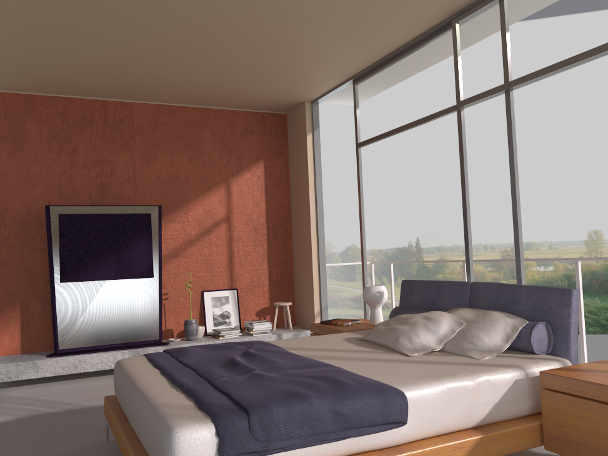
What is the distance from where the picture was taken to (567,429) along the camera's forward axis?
2.64 meters

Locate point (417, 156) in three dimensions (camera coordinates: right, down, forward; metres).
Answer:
(4.77, -3.02, 23.37)

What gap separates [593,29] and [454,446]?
23808 millimetres

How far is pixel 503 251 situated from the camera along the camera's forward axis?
22379mm

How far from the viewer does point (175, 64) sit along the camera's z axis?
553cm

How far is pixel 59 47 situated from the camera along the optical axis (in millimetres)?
4964

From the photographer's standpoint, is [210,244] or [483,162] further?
[483,162]

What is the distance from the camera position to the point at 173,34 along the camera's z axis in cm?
479

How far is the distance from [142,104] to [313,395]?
5300mm

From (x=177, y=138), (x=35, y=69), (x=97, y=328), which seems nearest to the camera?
(x=35, y=69)

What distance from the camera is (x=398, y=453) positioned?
8.03 ft

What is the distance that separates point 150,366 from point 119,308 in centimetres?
289

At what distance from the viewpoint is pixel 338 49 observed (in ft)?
17.4

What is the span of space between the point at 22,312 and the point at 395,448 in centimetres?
496

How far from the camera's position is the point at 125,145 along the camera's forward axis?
662cm

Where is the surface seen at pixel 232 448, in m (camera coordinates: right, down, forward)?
(-0.28, 0.85, 2.14)

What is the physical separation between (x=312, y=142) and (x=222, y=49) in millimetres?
2135

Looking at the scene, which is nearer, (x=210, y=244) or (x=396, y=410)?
(x=396, y=410)

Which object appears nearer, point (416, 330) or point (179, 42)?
point (416, 330)

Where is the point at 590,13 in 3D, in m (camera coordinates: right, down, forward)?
(11.36, -8.50, 21.94)

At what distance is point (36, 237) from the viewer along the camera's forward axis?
6146mm

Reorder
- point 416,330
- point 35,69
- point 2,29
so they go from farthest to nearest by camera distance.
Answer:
1. point 35,69
2. point 2,29
3. point 416,330

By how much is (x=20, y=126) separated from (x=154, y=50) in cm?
208
